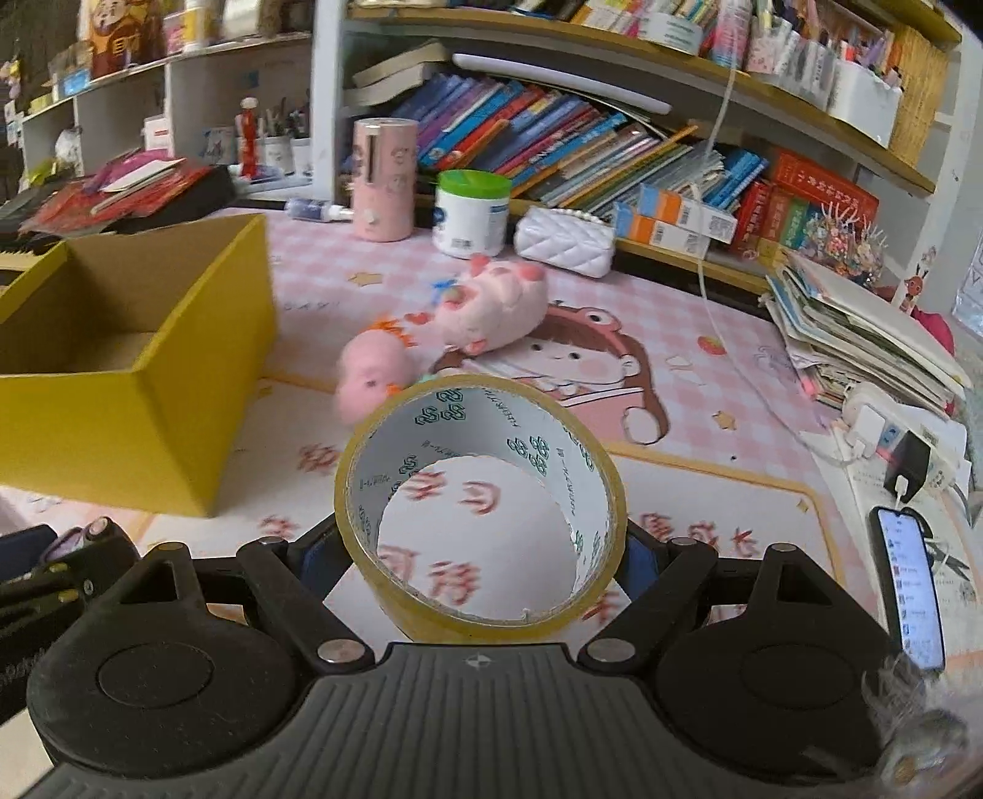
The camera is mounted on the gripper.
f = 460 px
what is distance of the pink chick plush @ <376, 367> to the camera 30.5 centimetres
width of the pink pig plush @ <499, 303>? 9.4 centimetres
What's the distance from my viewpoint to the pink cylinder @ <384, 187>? 51.8 centimetres
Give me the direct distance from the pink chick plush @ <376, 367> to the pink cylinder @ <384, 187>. 33.0 centimetres
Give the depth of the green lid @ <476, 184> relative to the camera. 49.8 centimetres
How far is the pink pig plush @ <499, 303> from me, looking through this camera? 37.2 centimetres
